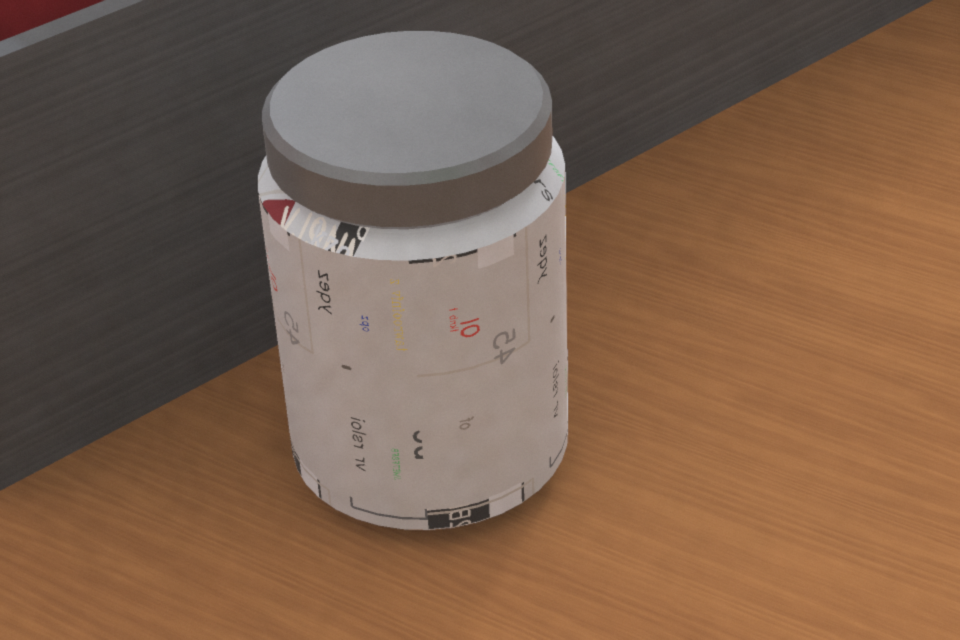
Q: For this image, determine the depth of the point at x=397, y=24. Answer in inches.
A: 20.3
Q: For this image, determine the depth of the point at x=552, y=441. Answer in inches.
A: 18.8
Q: For this image, determine the depth of the jar at x=418, y=276. Answer in inches.
A: 16.7
Q: For this image, determine the depth of the point at x=274, y=387. Answer in inches.
A: 20.8
